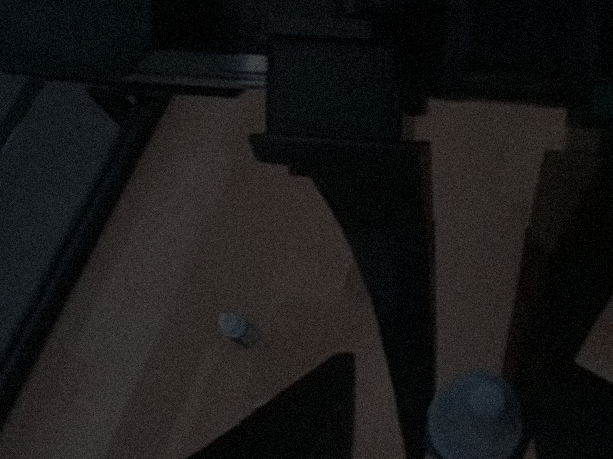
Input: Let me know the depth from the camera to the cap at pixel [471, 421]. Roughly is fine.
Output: It's about 0.11 metres away.
